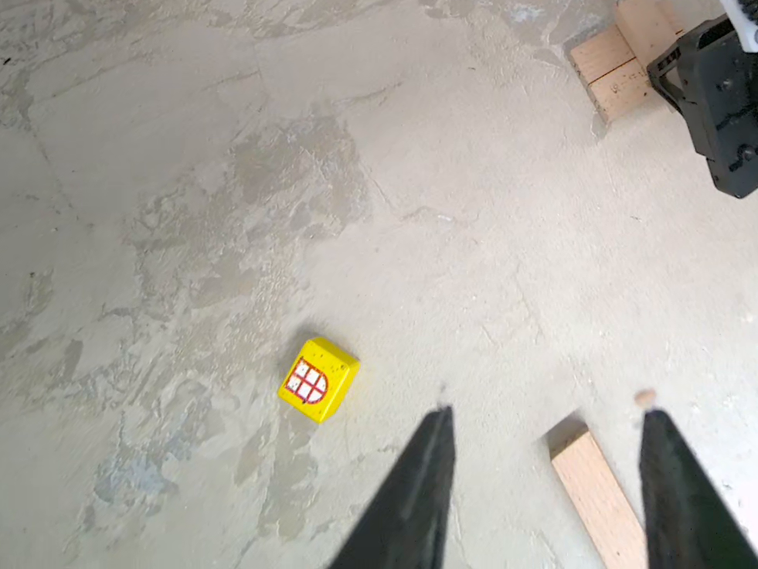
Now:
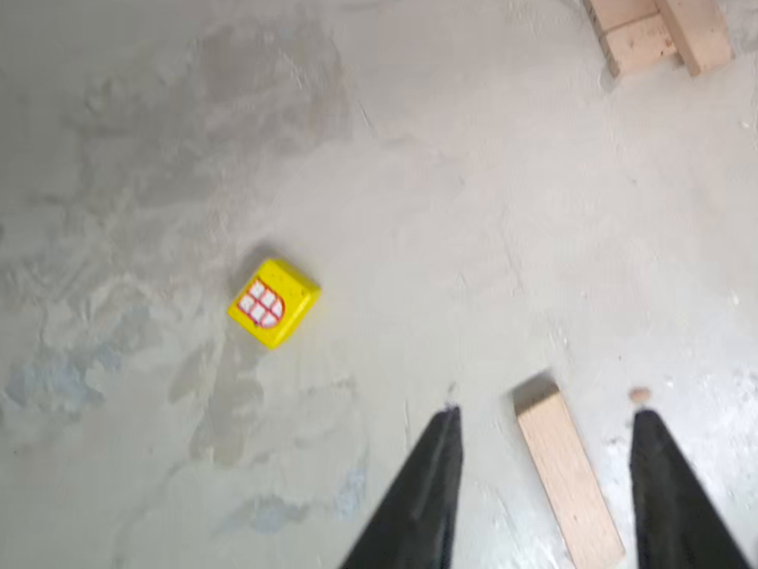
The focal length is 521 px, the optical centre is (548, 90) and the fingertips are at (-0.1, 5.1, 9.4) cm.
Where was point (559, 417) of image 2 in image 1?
[591, 456]
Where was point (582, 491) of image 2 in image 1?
[621, 526]
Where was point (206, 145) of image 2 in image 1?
[246, 243]
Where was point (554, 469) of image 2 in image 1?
[593, 508]
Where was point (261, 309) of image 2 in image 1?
[307, 387]
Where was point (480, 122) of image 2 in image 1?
[486, 184]
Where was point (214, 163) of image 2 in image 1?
[255, 258]
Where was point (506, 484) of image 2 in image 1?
[550, 527]
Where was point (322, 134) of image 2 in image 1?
[346, 217]
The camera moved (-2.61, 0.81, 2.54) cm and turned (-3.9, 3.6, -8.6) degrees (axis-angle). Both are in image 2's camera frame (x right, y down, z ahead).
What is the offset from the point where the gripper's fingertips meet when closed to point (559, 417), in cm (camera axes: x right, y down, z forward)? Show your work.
In image 1: (591, 456)
Lens distortion: small, but non-square pixels can throw off triangulation
Estimated depth ≈ 26.0 cm
Right of the camera ≈ 0.6 cm
Down from the camera ≈ 15.3 cm
Offset = (right, down, depth) − fingertips = (0.6, 15.3, 26.0) − (-0.1, 5.1, 9.4) = (0.7, 10.2, 16.6) cm
Between the fingers? no
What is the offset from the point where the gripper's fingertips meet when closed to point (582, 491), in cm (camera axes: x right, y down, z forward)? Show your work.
In image 1: (621, 526)
Lens distortion: small, but non-square pixels can throw off triangulation
Estimated depth ≈ 25.4 cm
Right of the camera ≈ 1.7 cm
Down from the camera ≈ 18.3 cm
Offset = (right, down, depth) − fingertips = (1.7, 18.3, 25.4) − (-0.1, 5.1, 9.4) = (1.8, 13.2, 16.0) cm
Between the fingers? no
